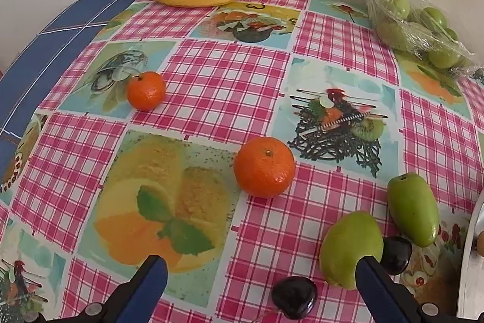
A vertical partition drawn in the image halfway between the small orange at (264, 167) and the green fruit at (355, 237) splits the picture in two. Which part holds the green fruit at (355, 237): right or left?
right

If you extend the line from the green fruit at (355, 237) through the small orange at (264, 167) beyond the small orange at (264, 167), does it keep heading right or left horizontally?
left

